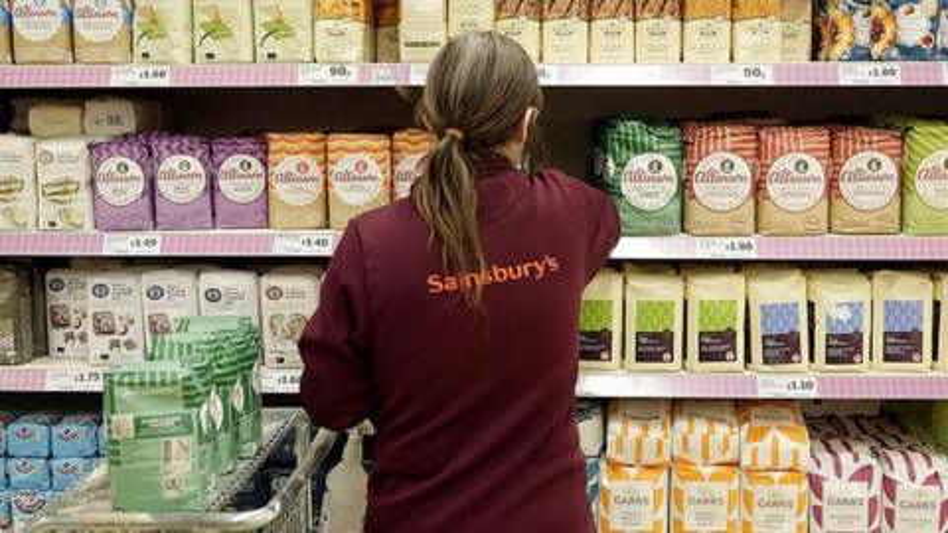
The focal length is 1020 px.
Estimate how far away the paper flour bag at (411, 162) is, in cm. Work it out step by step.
Edges: (405, 128), (404, 197)
Real span ≈ 16.0 cm
Span in the image = √((405 − 404)² + (197 − 128)²) = 69 px
Distance from the camera = focal length × real span / span in the image = 1020 × 16.0 / 69 = 236.5 cm
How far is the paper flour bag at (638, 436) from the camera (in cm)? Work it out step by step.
Edges: (638, 398), (638, 466)
Real span ≈ 16.1 cm
Span in the image = 466 − 398 = 68 px
Distance from the camera = focal length × real span / span in the image = 1020 × 16.1 / 68 = 241.5 cm
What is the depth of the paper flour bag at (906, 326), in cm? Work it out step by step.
Edges: (902, 271), (902, 371)
Real span ≈ 23.5 cm
Span in the image = 371 − 271 = 100 px
Distance from the camera = focal length × real span / span in the image = 1020 × 23.5 / 100 = 239.7 cm
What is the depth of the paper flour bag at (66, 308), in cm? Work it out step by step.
Edges: (66, 268), (66, 358)
Real span ≈ 22.6 cm
Span in the image = 358 − 268 = 90 px
Distance from the camera = focal length × real span / span in the image = 1020 × 22.6 / 90 = 256.1 cm
